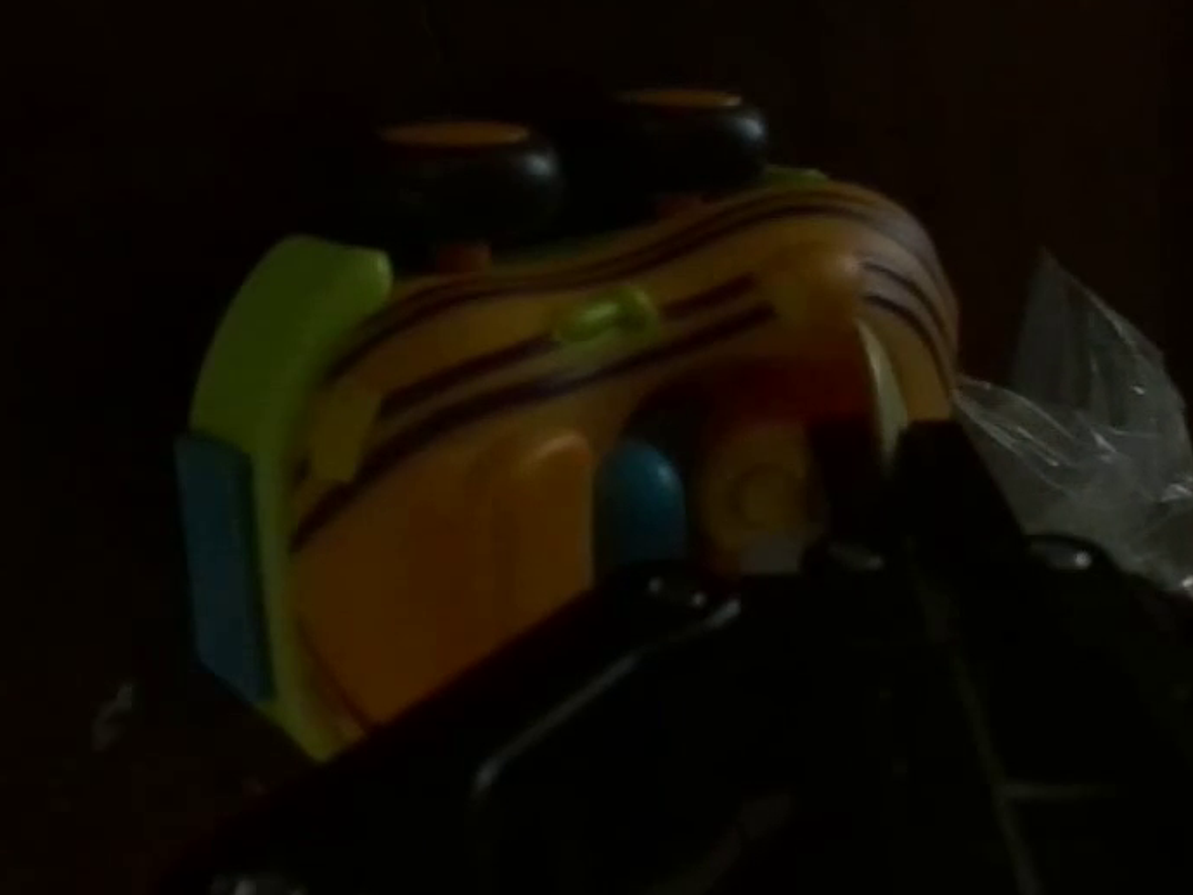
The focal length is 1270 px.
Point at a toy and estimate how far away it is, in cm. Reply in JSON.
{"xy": [515, 419], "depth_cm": 14.3}
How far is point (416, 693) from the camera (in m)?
0.147
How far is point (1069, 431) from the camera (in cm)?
27.9
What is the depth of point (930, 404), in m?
0.163
